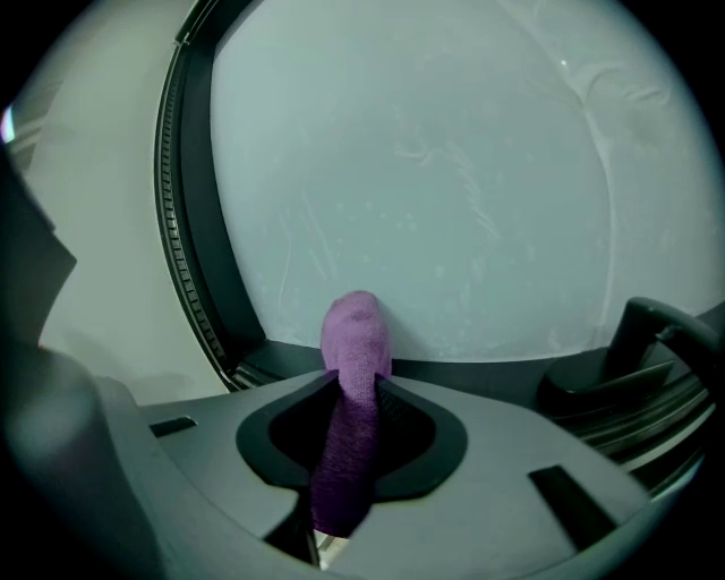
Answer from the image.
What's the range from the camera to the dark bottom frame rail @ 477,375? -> 0.116 metres
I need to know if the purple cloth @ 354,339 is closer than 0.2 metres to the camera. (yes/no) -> Yes
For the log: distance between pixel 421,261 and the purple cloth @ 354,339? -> 0.067 metres
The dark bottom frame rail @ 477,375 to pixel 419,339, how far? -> 0.059 metres
